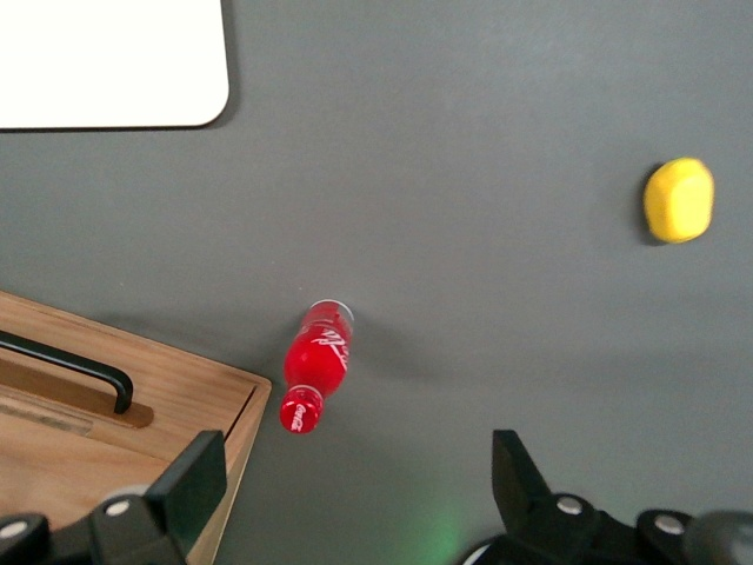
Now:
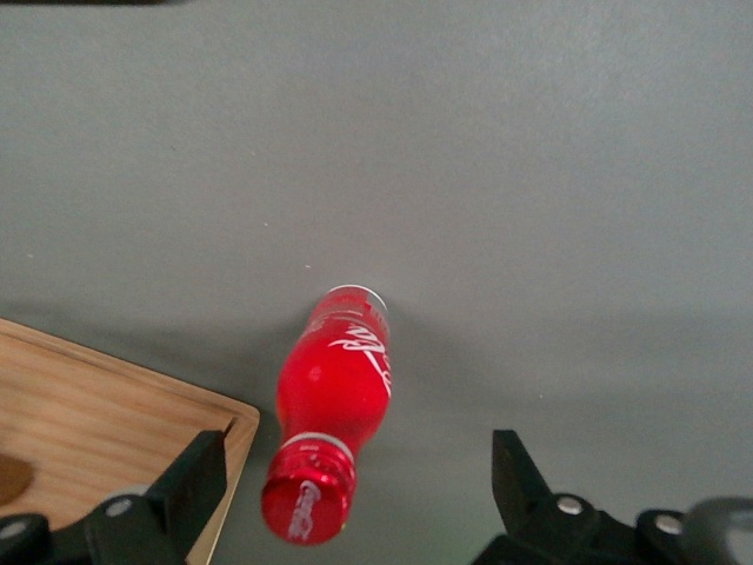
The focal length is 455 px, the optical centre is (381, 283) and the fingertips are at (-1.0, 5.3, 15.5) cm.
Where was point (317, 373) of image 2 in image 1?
[305, 356]
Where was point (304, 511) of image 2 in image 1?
[298, 417]
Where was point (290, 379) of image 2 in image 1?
[290, 360]
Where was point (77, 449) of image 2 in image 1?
[171, 401]
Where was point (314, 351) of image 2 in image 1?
[303, 344]
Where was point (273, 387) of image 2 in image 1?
[282, 364]
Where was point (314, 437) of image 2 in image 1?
[303, 387]
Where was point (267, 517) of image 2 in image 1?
[282, 421]
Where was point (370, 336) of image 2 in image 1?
[335, 335]
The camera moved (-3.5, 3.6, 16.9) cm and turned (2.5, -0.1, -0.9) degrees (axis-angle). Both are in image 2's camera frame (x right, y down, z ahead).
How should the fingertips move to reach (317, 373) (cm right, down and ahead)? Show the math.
Match in image 1: (305, 356)
Lens distortion: small, but the shift is too small to rely on once the turn is undone
Estimated depth ~ 19.7 cm
Right of the camera = (x - centre x) * depth / focal length = (317 - 381) * 19.7 / 455 = -2.8 cm
Down from the camera = (y - centre y) * depth / focal length = (373 - 283) * 19.7 / 455 = 3.9 cm
Offset = (right, down, depth) - fingertips = (-2.8, 3.9, 19.7) - (-1.0, 5.3, 15.5) = (-1.8, -1.4, 4.2) cm
Between the fingers? no
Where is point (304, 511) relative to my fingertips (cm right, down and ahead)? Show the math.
Match in image 1: (298, 417)
Lens distortion: small
With the camera's turn undone = (298, 417) rotated by (-2.5, 0.1, 0.9) degrees = (295, 437)
Disparity in y = 437 - 511 = -74 px
Pixels from centre = 437 - 283 = 154 px
Depth = (focal length * move down - pixels from centre * move ahead) / disparity = (455 * 3.6 - 154 * 16.9) / (-74) = (1638 - 2602.6) / (-74) = -964.6 / (-74) = 13.0 cm
Right of the camera = (x - centre x) * depth / focal length = (304 - 381) * 13.0 / 455 = -2.2 cm
Down from the camera = (y - centre y) * depth / focal length = (511 - 283) * 13.0 / 455 = 6.5 cm
Offset = (right, down, depth) - fingertips = (-2.2, 6.5, 13.0) - (-1.0, 5.3, 15.5) = (-1.2, 1.2, -2.5) cm
Between the fingers? maybe
